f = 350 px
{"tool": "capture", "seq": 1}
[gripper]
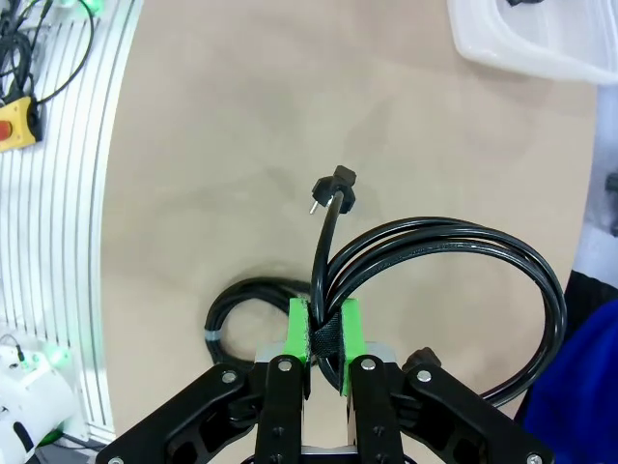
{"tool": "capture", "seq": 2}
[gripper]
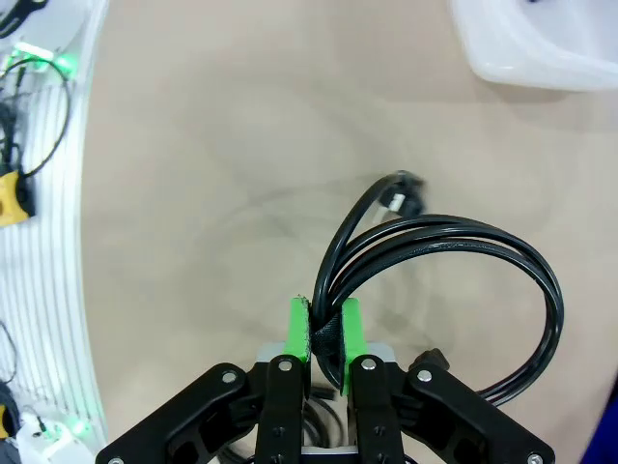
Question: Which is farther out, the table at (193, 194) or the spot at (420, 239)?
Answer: the table at (193, 194)

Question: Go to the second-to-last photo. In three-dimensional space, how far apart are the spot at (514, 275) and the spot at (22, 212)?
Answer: 789 mm

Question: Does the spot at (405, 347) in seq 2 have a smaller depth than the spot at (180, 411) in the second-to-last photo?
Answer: no

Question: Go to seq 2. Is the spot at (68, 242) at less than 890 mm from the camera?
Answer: yes

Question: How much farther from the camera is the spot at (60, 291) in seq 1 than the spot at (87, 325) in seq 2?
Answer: 202 mm

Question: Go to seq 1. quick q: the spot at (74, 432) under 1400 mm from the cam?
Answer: yes

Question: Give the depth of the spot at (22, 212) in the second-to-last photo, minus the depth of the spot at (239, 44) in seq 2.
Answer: 215 mm

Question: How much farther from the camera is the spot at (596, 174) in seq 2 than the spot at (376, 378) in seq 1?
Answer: 157 mm

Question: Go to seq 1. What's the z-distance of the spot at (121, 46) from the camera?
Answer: 439 mm

